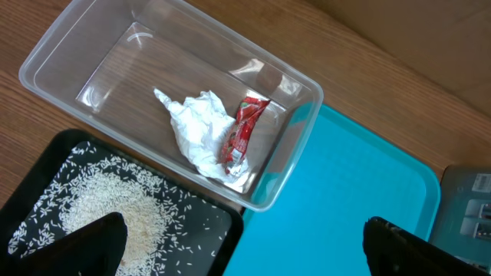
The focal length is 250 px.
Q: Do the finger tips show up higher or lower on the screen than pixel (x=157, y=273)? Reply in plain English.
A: The finger tips are higher in the picture.
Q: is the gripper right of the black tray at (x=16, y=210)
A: Yes.
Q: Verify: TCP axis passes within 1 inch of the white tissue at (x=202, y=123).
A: No.
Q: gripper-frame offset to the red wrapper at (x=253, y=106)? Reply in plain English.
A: Using the gripper's own axes, the move from the fingertips to the red wrapper at (x=253, y=106) is 0.4 inches right, 2.1 inches down and 12.0 inches forward.
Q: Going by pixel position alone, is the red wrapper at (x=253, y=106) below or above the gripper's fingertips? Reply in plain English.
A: In the picture, the red wrapper at (x=253, y=106) is above the gripper's fingertips.
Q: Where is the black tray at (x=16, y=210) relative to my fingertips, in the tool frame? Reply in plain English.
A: The fingertips will meet the black tray at (x=16, y=210) after a gripper-frame move of 11.6 inches left, 5.8 inches down and 6.7 inches forward.
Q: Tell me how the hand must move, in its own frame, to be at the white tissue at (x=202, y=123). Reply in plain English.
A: It's 2.4 inches left, 2.4 inches down and 9.8 inches forward in the gripper's frame.
